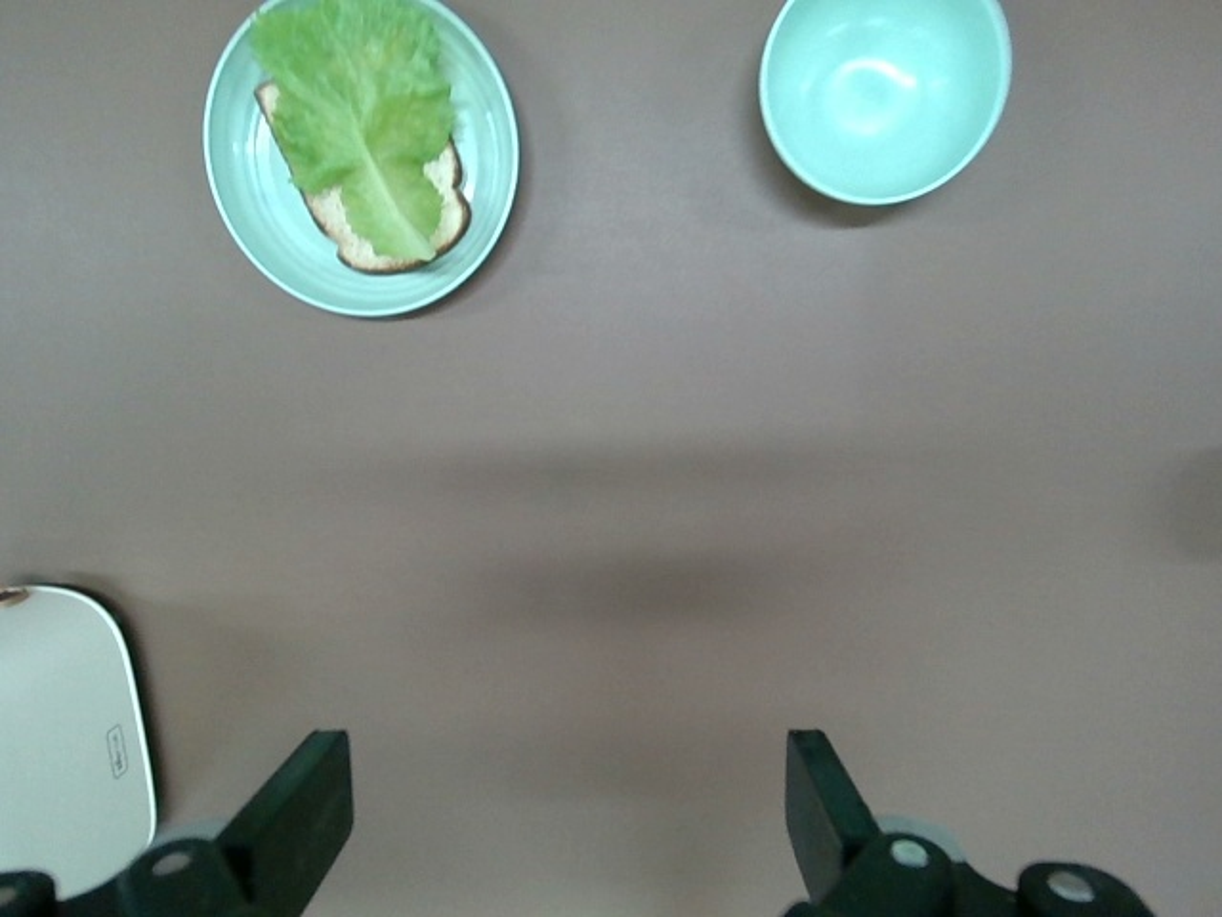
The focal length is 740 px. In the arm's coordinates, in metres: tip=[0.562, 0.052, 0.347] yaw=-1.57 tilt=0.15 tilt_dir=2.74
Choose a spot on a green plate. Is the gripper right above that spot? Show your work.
Green plate: at (264, 214)
Going straight down, the gripper lands at: (632, 439)
Error right in the image: about -0.238 m
Error up in the image: about 0.154 m
Image right, in the arm's axes = (cos(yaw), sin(yaw)) = (cos(-1.57), sin(-1.57)) = (0.001, -1.000)
Image up, in the arm's axes = (-sin(yaw), cos(yaw)) = (1.000, 0.001)
Move = error right * image right + error up * image up = -0.238 * (0.001, -1.000) + 0.154 * (1.000, 0.001) = (0.154, 0.238) m
Target = tip + move = (0.562, 0.052) + (0.154, 0.238) = (0.716, 0.290) m
Length of the move = sqrt(0.154^2 + 0.238^2) = 0.283 m
Lined up (within 0.02 m)? 0.283 >= 0.02, so no
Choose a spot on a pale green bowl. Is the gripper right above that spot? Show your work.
Pale green bowl: at (884, 94)
Going straight down, the gripper lands at: (632, 439)
Error right in the image: about 0.158 m
Error up in the image: about 0.215 m
Image right, in the arm's axes = (cos(yaw), sin(yaw)) = (cos(-1.57), sin(-1.57)) = (0.001, -1.000)
Image up, in the arm's axes = (-sin(yaw), cos(yaw)) = (1.000, 0.001)
Move = error right * image right + error up * image up = 0.158 * (0.001, -1.000) + 0.215 * (1.000, 0.001) = (0.215, -0.158) m
Target = tip + move = (0.562, 0.052) + (0.215, -0.158) = (0.777, -0.106) m
Length of the move = sqrt(0.215^2 + (-0.158)^2) = 0.267 m
Lined up (within 0.02 m)? 0.267 >= 0.02, so no
